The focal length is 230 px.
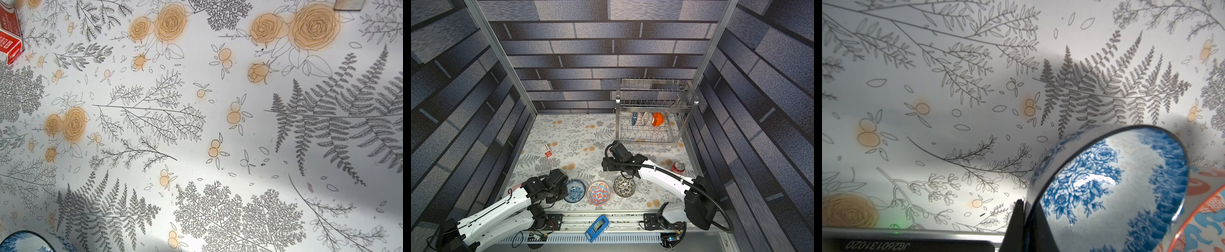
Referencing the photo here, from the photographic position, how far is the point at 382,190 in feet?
0.57

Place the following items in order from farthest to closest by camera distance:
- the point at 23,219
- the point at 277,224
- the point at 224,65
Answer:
the point at 23,219
the point at 224,65
the point at 277,224

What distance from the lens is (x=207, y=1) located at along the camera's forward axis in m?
0.26

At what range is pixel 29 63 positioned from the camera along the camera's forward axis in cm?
34.7

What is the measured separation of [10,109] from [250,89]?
372mm

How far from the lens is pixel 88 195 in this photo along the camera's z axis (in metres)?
0.27

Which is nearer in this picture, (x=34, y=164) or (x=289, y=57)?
(x=289, y=57)

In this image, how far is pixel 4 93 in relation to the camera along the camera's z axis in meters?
0.36

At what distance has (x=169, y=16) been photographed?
0.27 m

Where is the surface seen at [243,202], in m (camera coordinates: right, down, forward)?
(0.039, 0.067, 0.206)

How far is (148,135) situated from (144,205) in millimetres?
73

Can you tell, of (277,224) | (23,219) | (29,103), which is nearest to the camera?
(277,224)

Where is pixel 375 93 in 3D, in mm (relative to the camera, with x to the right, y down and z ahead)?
(136, -23, 188)

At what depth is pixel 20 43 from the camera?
14.15 inches

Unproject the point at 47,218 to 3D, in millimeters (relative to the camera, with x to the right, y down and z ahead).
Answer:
(-209, 117, 286)

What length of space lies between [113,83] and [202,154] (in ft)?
0.47

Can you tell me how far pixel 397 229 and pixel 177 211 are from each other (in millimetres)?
181

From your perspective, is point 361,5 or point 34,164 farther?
point 34,164

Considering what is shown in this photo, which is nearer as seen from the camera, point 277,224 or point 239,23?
point 277,224

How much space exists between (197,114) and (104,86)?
136 mm

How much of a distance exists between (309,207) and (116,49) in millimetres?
270

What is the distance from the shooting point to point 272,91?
215 mm

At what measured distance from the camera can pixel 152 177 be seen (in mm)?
242
